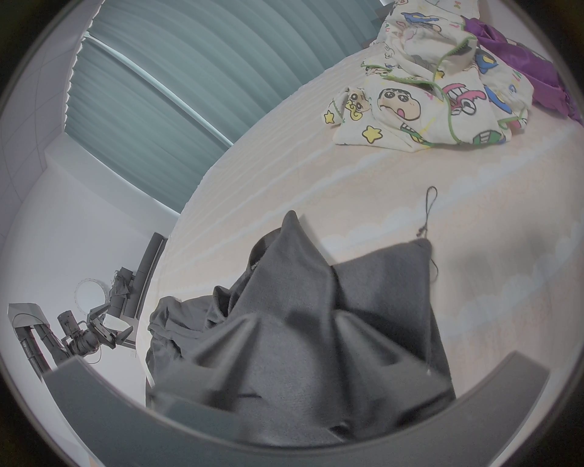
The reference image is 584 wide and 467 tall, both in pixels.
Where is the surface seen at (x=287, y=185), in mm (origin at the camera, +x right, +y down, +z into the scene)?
(-6, -69, 221)

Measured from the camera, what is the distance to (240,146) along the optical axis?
2.555ft

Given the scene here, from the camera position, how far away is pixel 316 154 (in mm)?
213

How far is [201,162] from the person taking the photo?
153.4 centimetres

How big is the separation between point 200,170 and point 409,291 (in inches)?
81.27

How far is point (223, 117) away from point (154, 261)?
194.2 cm

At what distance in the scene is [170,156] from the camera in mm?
1411

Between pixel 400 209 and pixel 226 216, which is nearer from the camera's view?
pixel 400 209

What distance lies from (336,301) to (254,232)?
14.4 cm

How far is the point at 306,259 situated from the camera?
13.5 cm

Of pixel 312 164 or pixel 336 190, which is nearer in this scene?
pixel 336 190

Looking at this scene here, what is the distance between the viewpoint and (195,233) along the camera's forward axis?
45.2 centimetres

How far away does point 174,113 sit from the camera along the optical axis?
1.045m

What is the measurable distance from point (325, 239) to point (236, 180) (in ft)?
1.268

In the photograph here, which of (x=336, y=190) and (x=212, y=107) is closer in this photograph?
(x=336, y=190)

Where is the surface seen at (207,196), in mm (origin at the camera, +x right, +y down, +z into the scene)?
(-352, -154, 606)

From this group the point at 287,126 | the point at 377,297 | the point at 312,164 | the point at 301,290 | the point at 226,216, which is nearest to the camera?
the point at 377,297

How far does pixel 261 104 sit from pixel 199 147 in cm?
79.4

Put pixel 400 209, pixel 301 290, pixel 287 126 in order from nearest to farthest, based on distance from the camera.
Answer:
pixel 400 209 < pixel 301 290 < pixel 287 126

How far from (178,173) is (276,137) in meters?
1.889

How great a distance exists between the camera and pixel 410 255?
7.3 cm

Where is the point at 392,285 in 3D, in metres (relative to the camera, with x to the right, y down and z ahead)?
(0.056, 0.029, 0.075)

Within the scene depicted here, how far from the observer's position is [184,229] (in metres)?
0.636
